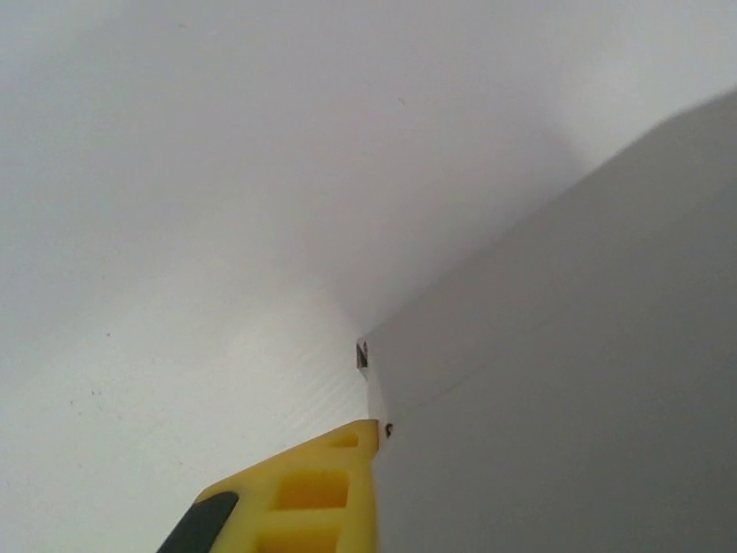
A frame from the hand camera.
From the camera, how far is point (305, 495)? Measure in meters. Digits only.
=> 0.07
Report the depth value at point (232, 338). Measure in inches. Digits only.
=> 8
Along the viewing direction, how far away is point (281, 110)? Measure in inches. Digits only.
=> 9
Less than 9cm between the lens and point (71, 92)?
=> No.
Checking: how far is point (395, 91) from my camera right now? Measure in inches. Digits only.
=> 9
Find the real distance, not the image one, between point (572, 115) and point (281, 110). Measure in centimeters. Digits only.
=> 15
